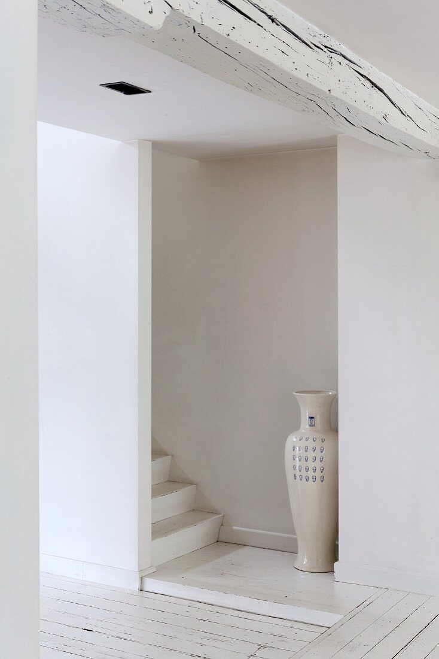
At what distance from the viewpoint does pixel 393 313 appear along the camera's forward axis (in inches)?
164

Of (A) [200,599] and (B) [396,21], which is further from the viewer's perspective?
(A) [200,599]

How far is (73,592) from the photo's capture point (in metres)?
4.30

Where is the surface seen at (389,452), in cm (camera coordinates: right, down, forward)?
(96, 70, 418)

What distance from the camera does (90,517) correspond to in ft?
14.8

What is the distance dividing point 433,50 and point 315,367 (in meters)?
2.55

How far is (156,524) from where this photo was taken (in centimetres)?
496

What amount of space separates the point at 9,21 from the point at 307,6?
138 centimetres

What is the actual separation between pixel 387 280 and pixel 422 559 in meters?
1.56

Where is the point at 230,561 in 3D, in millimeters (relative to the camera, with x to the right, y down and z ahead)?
(71, 1483, 4727)

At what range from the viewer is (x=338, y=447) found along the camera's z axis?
14.6ft

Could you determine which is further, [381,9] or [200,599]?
[200,599]

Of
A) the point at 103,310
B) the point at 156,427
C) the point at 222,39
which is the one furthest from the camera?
the point at 156,427

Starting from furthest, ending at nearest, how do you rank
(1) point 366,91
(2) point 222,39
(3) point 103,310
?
(3) point 103,310
(1) point 366,91
(2) point 222,39

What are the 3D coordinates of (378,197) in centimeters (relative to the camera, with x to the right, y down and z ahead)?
(90, -75, 421)

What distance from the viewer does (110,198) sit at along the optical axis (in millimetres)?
4434

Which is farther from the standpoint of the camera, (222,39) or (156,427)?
(156,427)

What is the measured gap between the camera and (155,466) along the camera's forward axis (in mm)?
5320

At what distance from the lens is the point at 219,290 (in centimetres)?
527

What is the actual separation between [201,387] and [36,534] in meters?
4.18

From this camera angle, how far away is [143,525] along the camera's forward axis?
438 cm

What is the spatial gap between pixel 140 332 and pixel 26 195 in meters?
3.20

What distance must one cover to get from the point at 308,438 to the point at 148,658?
1.61 m
